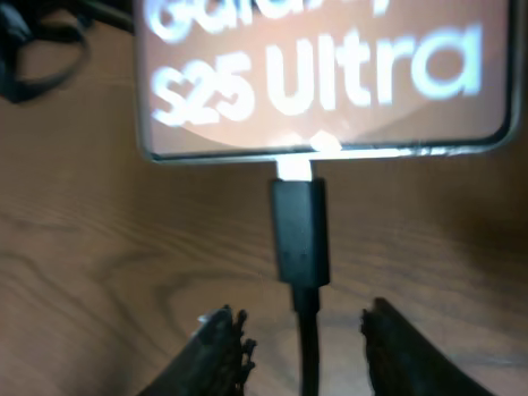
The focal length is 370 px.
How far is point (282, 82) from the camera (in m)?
0.067
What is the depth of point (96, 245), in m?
0.375
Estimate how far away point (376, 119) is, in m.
0.061
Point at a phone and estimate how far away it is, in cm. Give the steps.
Location: (315, 78)
Edge pixels: (137, 81), (518, 81)
Apparent size = 518 - 137 = 381 px
Real size ~ 7.1 cm
Depth = focal length * real size / apparent size = 370 * 7.1 / 381 = 6.9 cm
